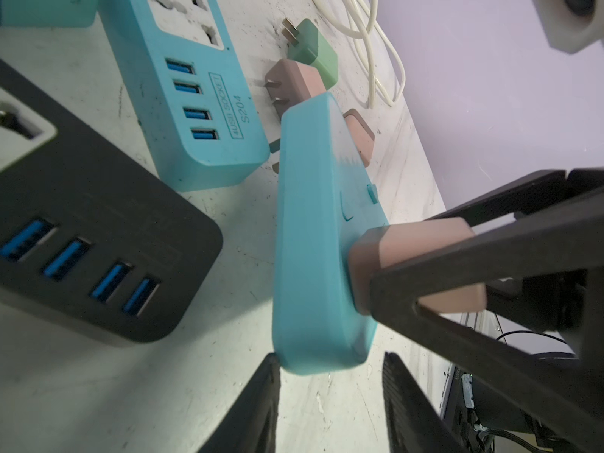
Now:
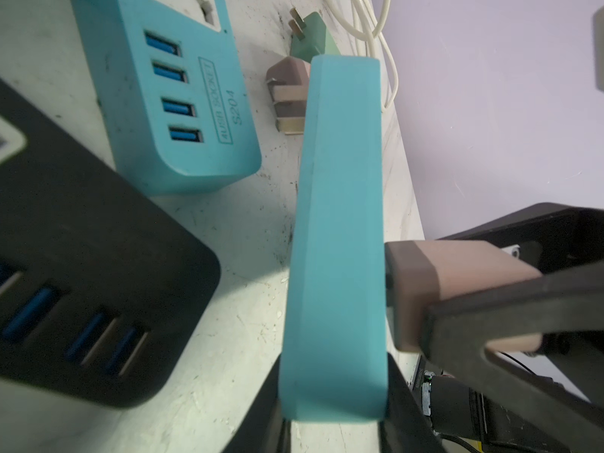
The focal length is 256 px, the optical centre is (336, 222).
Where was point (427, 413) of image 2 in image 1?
[469, 405]
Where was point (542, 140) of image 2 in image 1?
[570, 105]
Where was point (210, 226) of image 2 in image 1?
[219, 212]
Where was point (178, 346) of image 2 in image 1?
[186, 298]
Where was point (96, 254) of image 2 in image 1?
[113, 217]
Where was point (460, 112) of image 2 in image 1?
[474, 94]
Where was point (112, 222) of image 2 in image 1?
[125, 194]
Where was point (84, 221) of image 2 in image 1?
[103, 192]
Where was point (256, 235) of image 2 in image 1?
[264, 221]
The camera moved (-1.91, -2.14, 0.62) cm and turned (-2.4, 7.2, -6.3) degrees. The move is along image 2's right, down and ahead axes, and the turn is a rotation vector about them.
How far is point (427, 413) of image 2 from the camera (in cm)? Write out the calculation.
Match in image 1: (469, 405)
Lens distortion: small, but non-square pixels can throw off triangulation
Depth ≈ 32.9 cm
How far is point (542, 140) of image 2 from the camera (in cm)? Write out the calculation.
Match in image 1: (570, 105)
Lens distortion: small, but non-square pixels can throw off triangulation
Depth ≈ 47.9 cm
